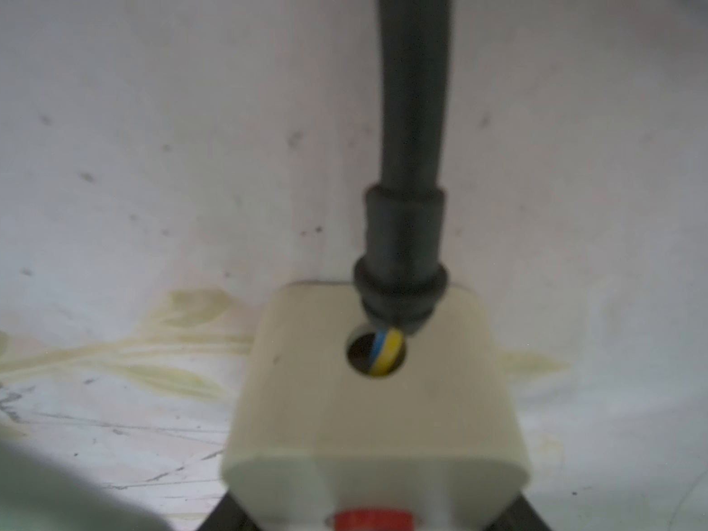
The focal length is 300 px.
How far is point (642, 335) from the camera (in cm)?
7.1
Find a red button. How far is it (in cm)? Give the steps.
Pixel: (389, 523)
Endpoints: (333, 524), (413, 524)
Size in pixels = 413 − 333 = 80 px
Real size ≈ 1.6 cm
Distance from the camera = focal length × real size ÷ size in pixels = 300 × 1.6 ÷ 80 = 6.0 cm
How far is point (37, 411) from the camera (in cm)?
9.4
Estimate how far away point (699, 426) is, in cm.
10.1
